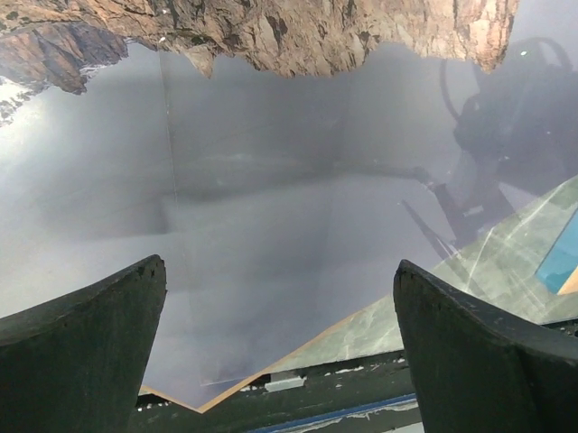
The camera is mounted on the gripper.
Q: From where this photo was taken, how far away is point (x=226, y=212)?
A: about 17.0 centimeters
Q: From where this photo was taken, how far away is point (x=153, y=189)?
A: about 15.4 centimeters
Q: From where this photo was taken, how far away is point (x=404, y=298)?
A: about 13.5 centimeters
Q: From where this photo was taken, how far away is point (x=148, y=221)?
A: about 16.1 centimeters
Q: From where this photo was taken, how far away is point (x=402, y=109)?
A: about 16.4 centimeters
